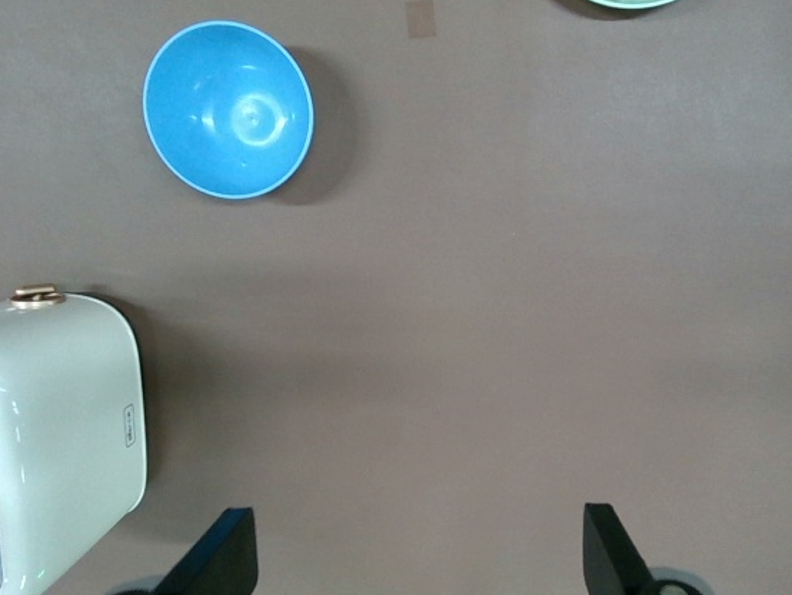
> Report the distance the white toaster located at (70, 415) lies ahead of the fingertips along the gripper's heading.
About 269 mm, forward only.
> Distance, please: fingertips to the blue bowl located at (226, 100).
Roughly 427 mm.
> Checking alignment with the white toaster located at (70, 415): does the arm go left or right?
The white toaster located at (70, 415)? left.
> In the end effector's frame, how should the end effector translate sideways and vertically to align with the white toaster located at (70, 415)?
It's 298 mm left and 48 mm down.
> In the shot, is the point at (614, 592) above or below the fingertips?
In the shot, the point at (614, 592) is below the fingertips.
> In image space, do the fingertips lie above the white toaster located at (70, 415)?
No.
